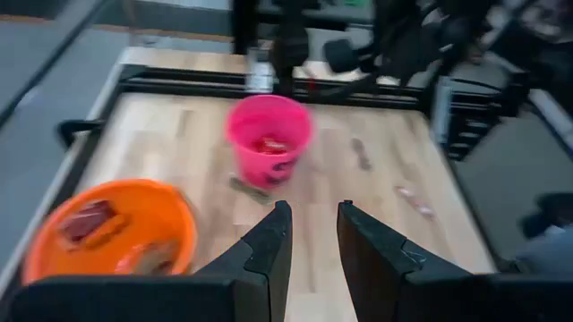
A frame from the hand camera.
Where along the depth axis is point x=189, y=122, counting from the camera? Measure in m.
0.627
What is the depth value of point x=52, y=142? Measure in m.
1.553
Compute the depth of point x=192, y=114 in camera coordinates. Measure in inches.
25.3
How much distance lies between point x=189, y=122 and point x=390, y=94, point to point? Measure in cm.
50.7
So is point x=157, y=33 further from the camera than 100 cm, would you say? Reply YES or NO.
YES
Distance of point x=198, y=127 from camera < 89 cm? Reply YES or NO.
YES
